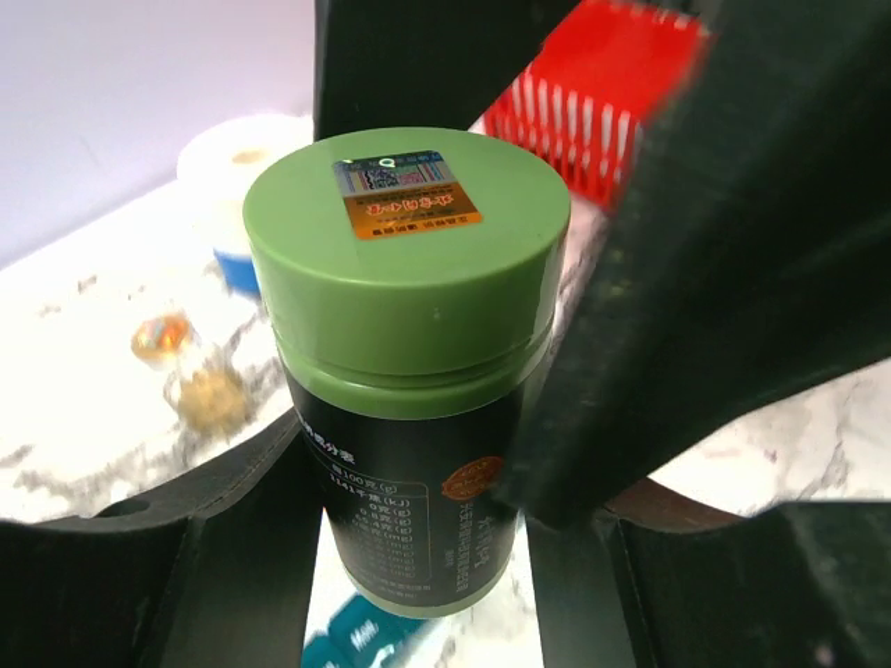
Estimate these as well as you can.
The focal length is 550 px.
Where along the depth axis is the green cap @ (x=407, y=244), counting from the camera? 6.9 cm
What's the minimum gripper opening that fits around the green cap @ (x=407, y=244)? 4.1 cm
